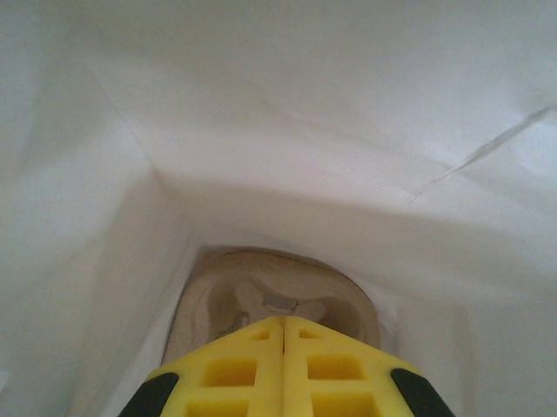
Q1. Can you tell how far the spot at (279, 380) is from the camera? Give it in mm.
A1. about 61mm

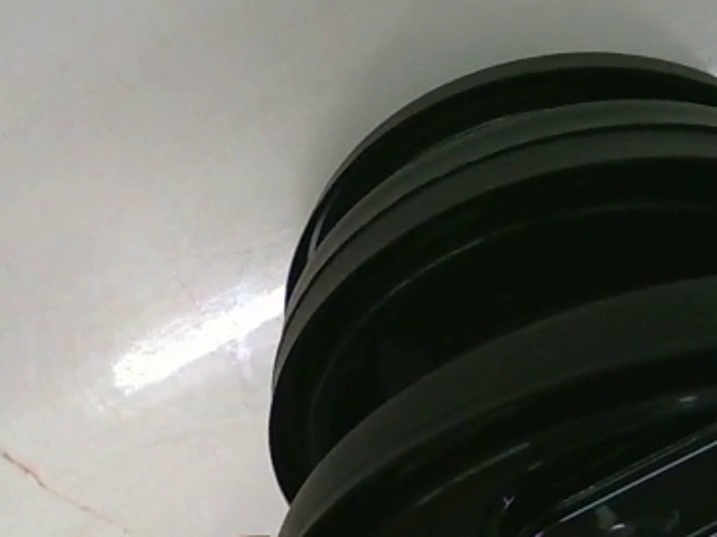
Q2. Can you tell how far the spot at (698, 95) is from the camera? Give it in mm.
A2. about 114mm

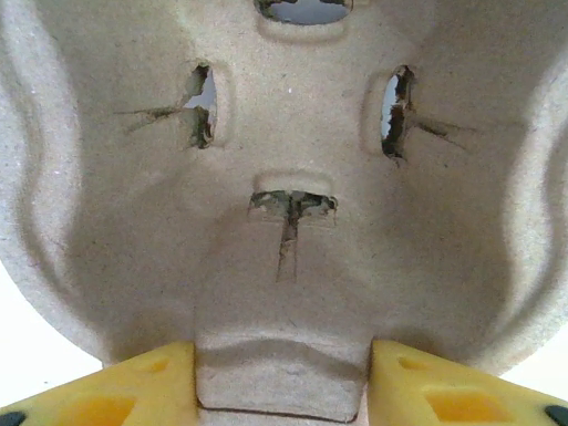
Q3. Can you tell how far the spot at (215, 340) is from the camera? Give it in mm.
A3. about 80mm

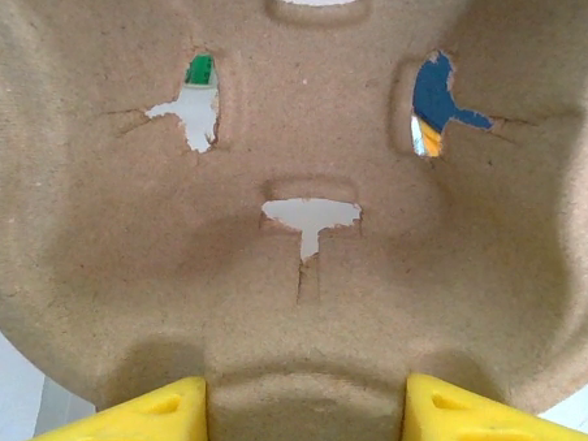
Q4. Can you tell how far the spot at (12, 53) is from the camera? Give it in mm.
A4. about 70mm

